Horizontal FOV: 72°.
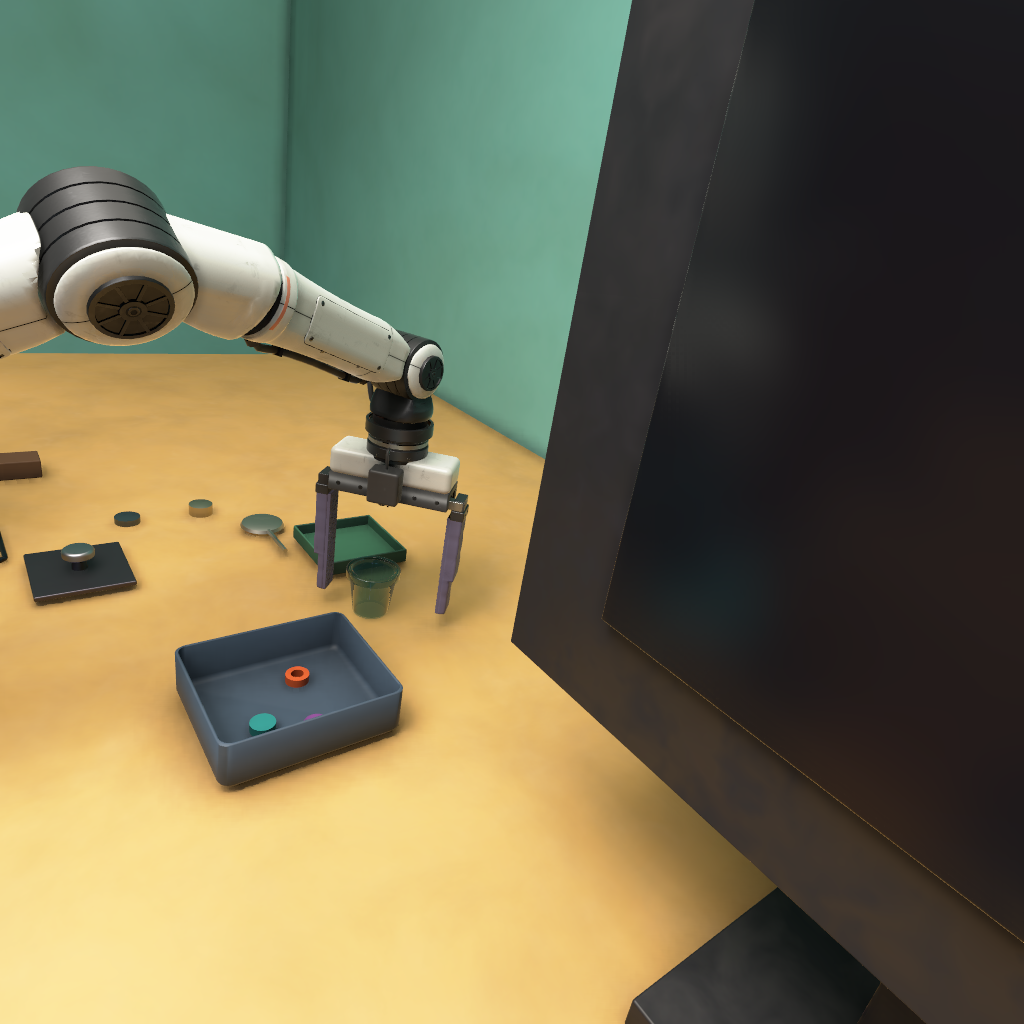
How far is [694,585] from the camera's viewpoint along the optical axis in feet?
1.136

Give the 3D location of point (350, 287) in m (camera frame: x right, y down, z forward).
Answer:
(-0.451, -0.626, 1.977)

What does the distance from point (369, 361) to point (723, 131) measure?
39.2 cm

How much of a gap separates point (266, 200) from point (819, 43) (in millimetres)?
2297

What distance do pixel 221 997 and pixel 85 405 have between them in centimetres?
113.9

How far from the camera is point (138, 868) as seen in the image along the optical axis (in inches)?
19.28

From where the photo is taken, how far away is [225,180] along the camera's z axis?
2.136m

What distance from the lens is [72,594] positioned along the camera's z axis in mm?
747

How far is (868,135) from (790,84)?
0.042 m

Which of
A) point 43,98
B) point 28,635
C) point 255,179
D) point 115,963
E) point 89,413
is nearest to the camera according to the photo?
point 115,963

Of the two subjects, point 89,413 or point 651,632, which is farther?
point 89,413

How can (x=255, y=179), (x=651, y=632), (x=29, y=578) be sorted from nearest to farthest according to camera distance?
(x=651, y=632) < (x=29, y=578) < (x=255, y=179)

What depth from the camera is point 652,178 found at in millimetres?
345

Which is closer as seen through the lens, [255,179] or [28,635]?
[28,635]

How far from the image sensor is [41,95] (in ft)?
5.941

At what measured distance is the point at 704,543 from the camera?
0.338 metres

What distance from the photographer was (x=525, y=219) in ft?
4.451

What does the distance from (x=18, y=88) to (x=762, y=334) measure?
2.231m

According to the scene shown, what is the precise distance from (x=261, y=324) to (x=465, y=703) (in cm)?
39.9

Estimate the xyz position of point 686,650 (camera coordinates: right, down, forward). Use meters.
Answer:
(0.088, 0.069, 0.356)

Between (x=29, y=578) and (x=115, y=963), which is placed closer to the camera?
(x=115, y=963)

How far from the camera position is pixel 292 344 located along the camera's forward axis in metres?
0.555

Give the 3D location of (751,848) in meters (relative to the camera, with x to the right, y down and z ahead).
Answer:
(0.118, 0.166, 0.349)
